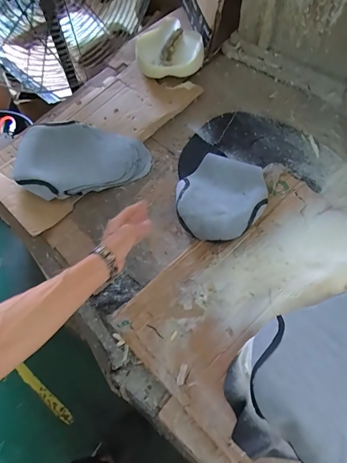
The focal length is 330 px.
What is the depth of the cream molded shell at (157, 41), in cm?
97.6
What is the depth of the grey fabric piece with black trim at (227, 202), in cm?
75.5
